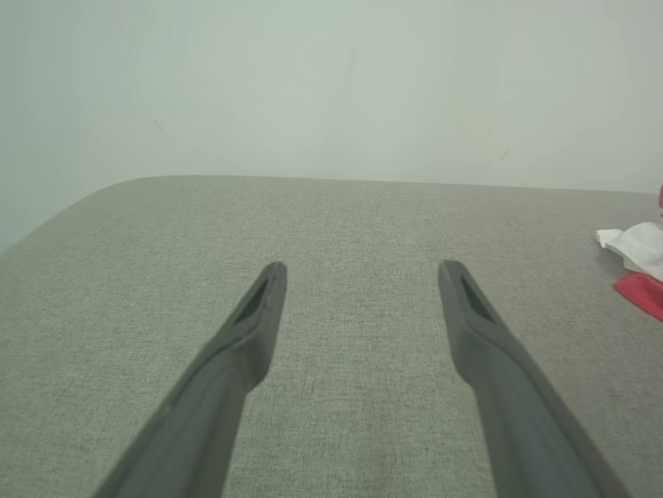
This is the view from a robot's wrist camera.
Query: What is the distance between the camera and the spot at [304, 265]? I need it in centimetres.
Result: About 30.6 cm.
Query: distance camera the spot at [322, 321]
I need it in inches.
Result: About 10.0 in.
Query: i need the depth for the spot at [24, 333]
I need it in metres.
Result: About 0.258 m.
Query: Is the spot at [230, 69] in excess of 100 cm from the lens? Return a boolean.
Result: False
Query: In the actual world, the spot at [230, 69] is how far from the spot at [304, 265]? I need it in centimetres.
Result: About 44.1 cm.
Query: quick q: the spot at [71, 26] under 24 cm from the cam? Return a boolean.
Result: False
